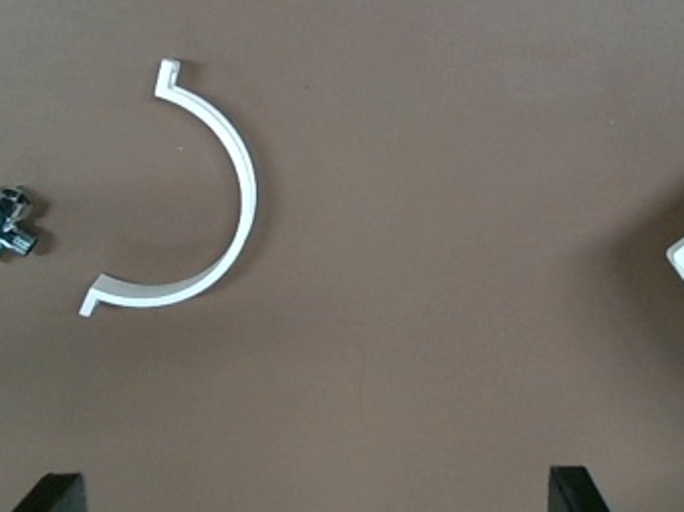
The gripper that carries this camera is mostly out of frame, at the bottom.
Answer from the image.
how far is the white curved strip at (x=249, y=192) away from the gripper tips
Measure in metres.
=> 0.393
